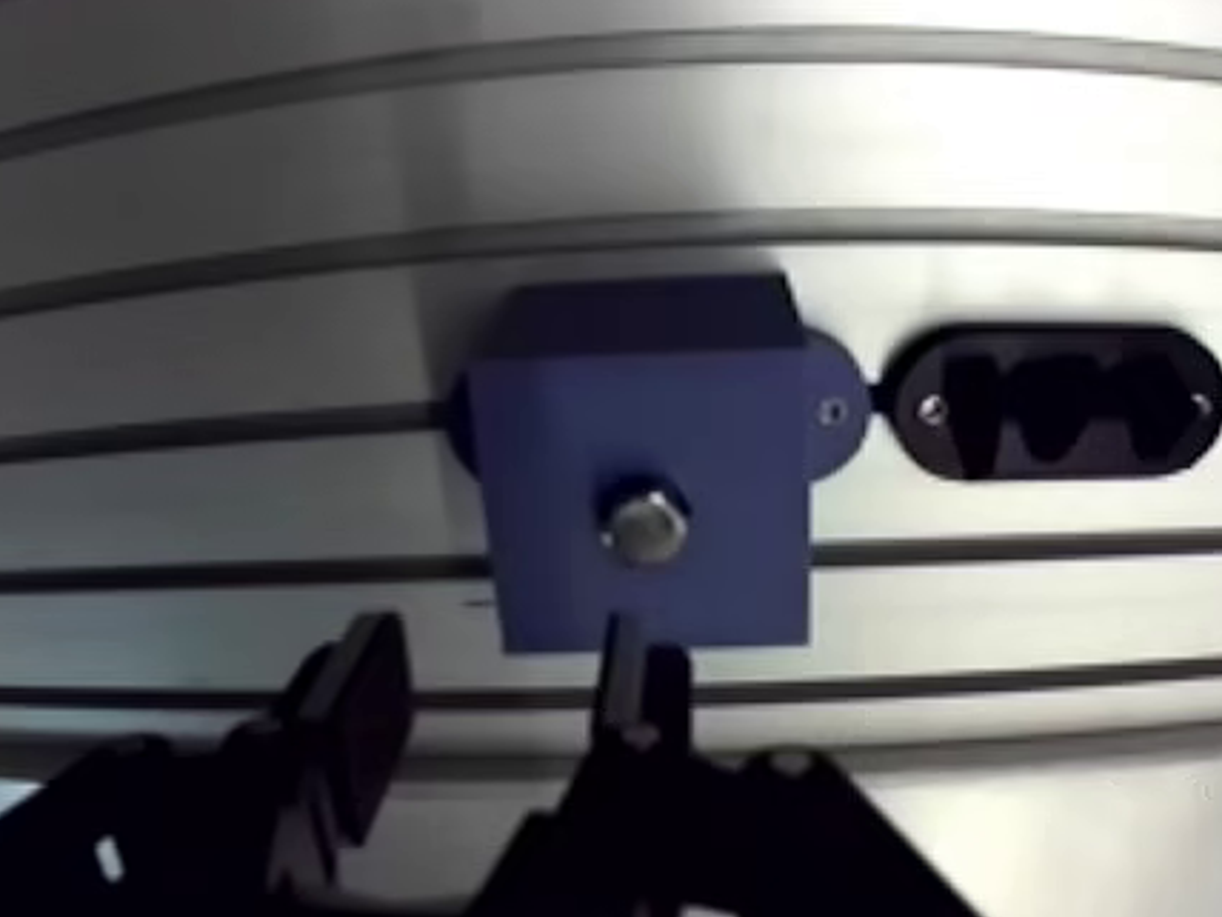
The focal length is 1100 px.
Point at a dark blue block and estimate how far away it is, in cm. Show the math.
Location: (635, 381)
Opposite edges: (478, 473), (806, 457)
Span in pixels = sqrt((806 - 478)**2 + (473 - 457)**2) = 328 px
Physical span ~ 7.3 cm
Distance from the camera = focal length * physical span / span in pixels = 1100 * 7.3 / 328 = 24.5 cm
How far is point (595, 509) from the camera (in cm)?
24.6
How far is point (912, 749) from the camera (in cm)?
36.6
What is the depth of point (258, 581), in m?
0.340
